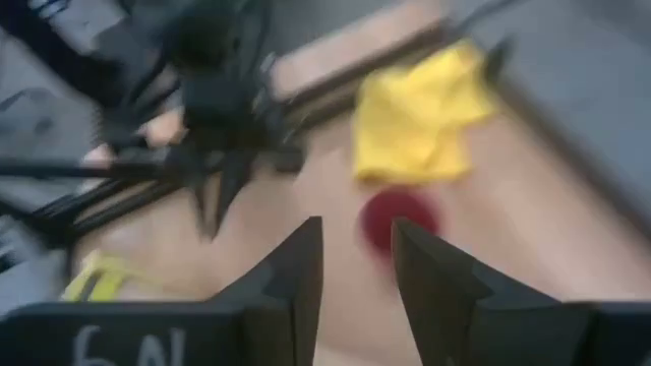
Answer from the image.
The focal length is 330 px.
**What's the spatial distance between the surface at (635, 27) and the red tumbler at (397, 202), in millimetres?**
2099 millimetres

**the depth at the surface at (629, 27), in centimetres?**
162.9 centimetres

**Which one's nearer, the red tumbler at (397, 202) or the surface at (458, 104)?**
the red tumbler at (397, 202)

